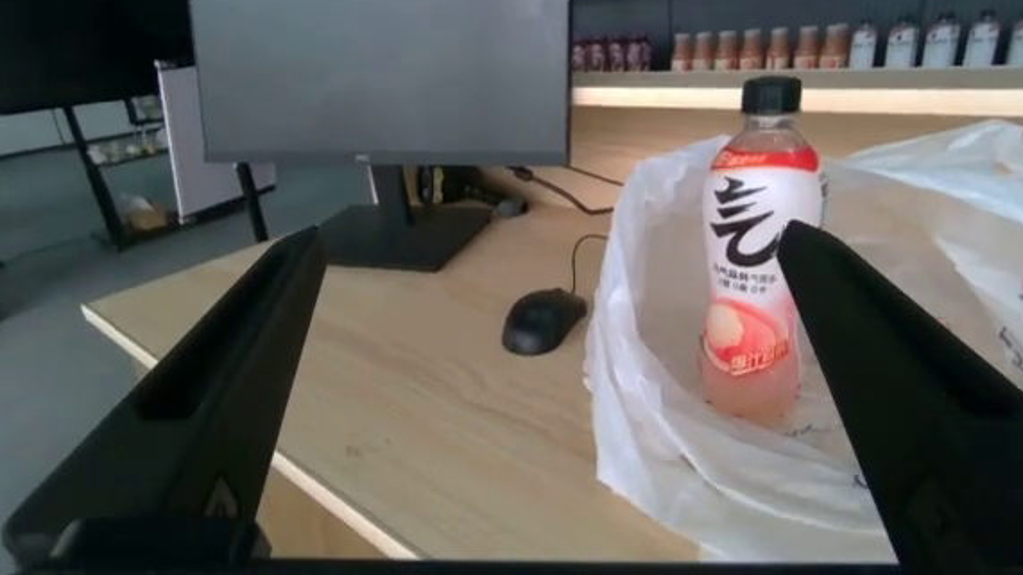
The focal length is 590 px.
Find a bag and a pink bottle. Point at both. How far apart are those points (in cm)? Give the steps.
Bag: at (955, 205), depth ≈ 38.0 cm
Pink bottle: at (764, 183), depth ≈ 32.0 cm
Offset in the image plane ≈ 15.1 cm
Depth offset = 38.0 − 32.0 = 6.0 cm
Distance = √(offset in the image plane² + depth offset²) = √(15.1² + 6.0²) = 16.2 cm
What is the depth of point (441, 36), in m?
0.65
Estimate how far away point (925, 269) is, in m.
0.44
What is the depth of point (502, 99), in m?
0.63
